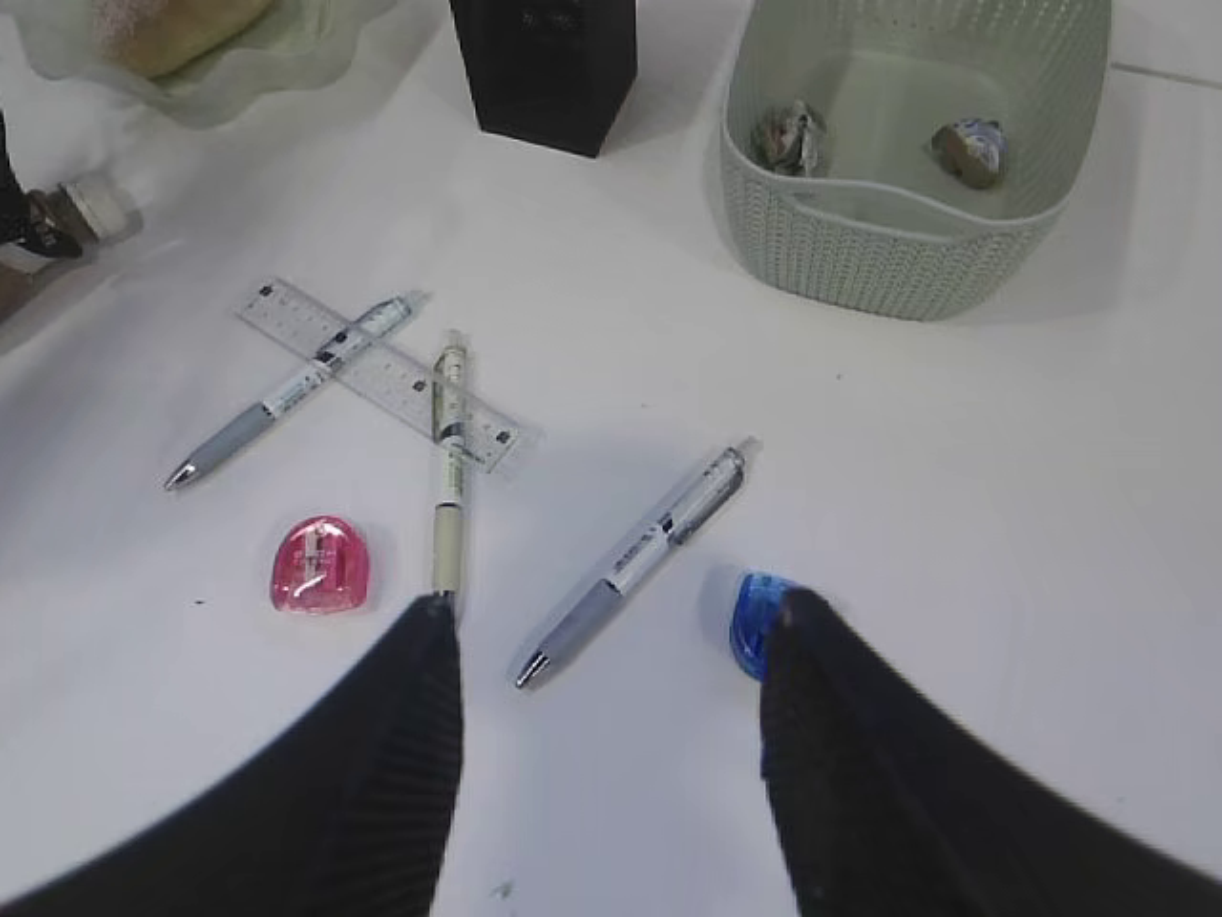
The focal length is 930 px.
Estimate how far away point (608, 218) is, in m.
0.499
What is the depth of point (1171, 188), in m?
0.488
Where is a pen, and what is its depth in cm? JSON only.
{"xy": [722, 476], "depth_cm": 41.5}
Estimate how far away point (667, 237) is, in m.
0.491
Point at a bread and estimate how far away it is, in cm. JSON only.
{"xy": [149, 37], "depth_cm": 53.1}
